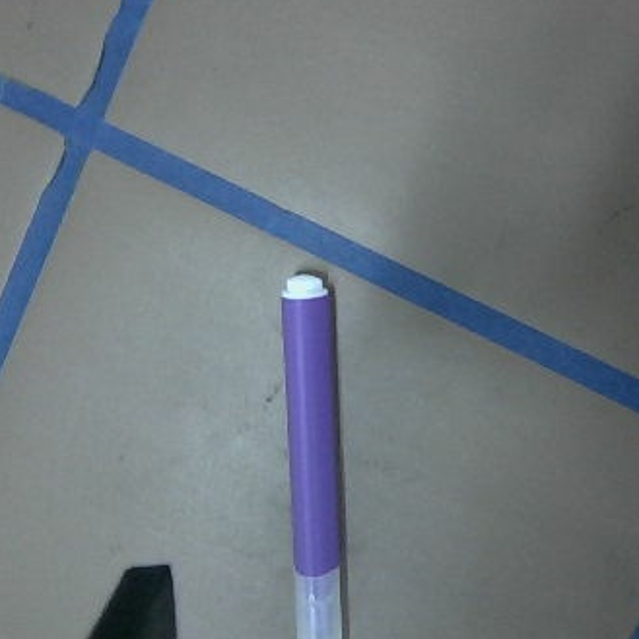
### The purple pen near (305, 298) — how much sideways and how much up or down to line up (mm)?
left: 35 and up: 30

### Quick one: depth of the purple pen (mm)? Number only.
288

